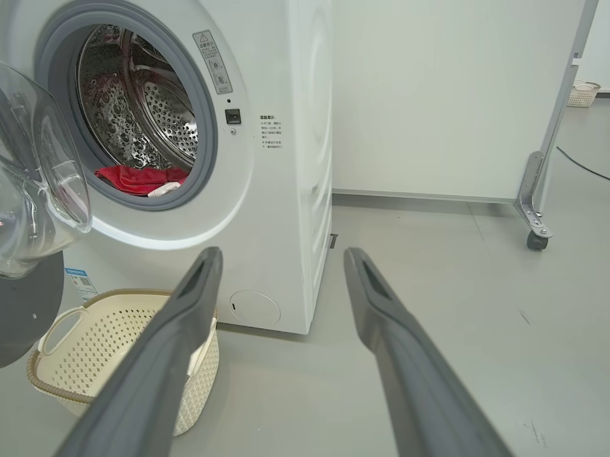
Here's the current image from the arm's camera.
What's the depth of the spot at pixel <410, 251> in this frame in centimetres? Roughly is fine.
93
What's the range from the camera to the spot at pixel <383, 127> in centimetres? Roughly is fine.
97
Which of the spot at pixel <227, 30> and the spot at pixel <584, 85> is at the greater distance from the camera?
spot at pixel <584, 85>
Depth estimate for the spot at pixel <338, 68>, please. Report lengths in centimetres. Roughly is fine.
91
